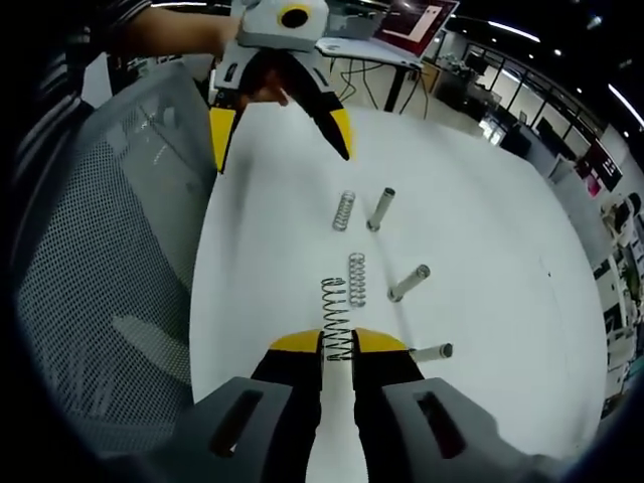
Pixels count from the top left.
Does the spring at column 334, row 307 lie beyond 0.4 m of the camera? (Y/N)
N

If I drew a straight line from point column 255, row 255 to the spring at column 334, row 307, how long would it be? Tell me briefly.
distance from point column 255, row 255 to the spring at column 334, row 307 is roughly 0.094 m

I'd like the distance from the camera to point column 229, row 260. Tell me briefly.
Point column 229, row 260 is at a depth of 0.198 m.

